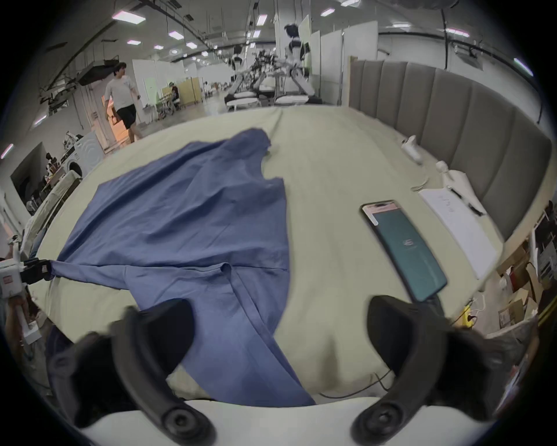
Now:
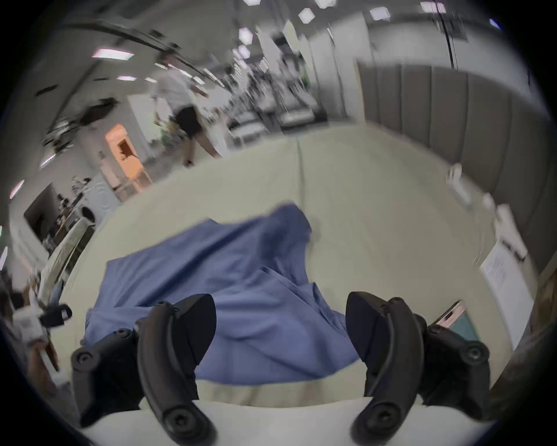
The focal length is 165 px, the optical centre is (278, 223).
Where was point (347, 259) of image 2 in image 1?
[293, 164]
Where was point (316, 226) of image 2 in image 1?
[276, 147]
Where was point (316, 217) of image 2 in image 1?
[278, 145]
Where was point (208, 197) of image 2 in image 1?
[198, 136]
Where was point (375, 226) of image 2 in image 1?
[322, 153]
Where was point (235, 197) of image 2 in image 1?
[220, 135]
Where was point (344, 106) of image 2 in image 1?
[341, 99]
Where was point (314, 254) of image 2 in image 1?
[270, 160]
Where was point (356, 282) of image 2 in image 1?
[296, 175]
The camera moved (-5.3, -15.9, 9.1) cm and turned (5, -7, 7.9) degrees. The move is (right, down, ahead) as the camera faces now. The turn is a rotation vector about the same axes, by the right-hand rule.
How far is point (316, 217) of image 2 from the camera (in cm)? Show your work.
Same point in image 1: (278, 145)
Lens distortion: too large to triangulate
Estimated depth ≈ 32.9 cm
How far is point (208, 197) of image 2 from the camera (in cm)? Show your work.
Same point in image 1: (198, 136)
Lens distortion: too large to triangulate
Estimated depth ≈ 50.0 cm
